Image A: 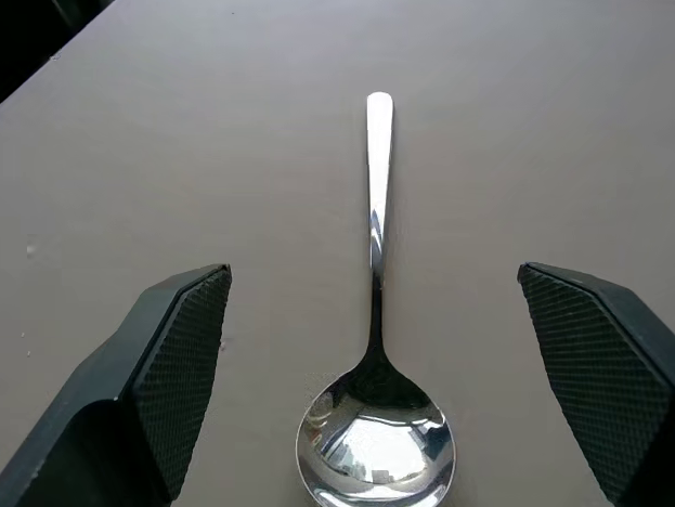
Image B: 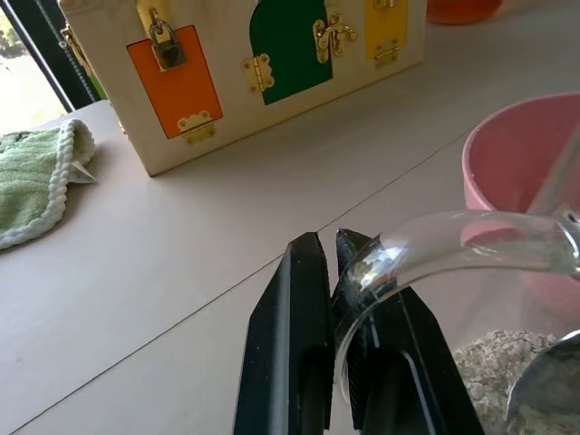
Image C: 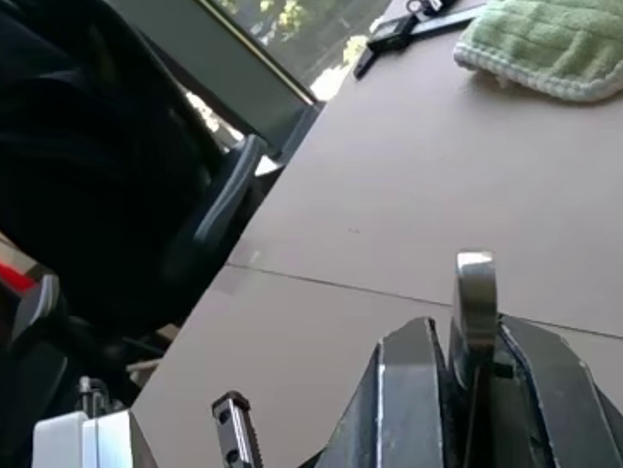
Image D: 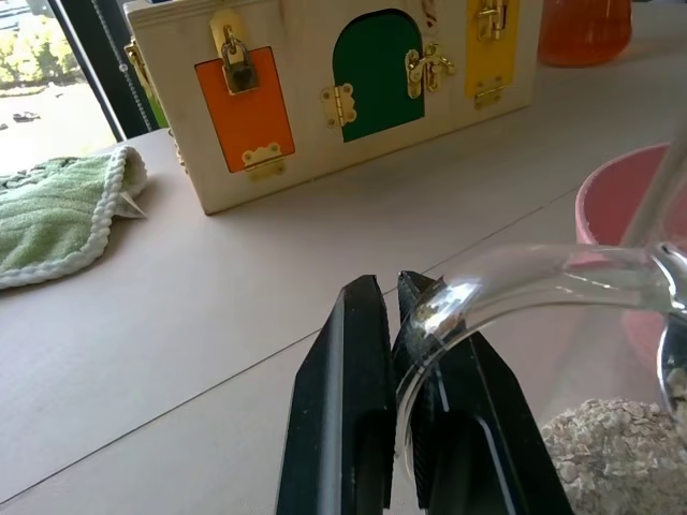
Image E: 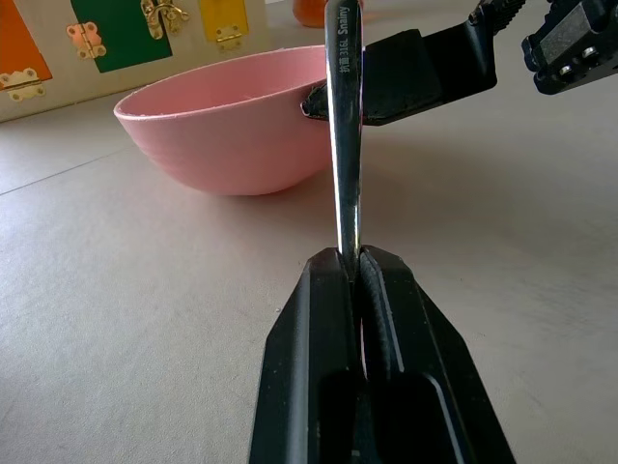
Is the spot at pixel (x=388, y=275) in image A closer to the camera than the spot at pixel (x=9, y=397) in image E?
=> no
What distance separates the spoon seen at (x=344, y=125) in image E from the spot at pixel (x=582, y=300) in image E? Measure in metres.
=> 0.112 m
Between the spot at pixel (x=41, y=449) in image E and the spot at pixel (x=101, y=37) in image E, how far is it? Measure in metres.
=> 0.354 m
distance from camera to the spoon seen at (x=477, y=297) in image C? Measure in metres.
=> 0.071 m
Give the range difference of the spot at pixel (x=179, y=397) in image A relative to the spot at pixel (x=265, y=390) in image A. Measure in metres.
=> -0.085 m
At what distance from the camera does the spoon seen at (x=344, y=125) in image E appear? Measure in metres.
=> 0.102 m
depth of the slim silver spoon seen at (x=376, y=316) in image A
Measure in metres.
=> 0.173 m
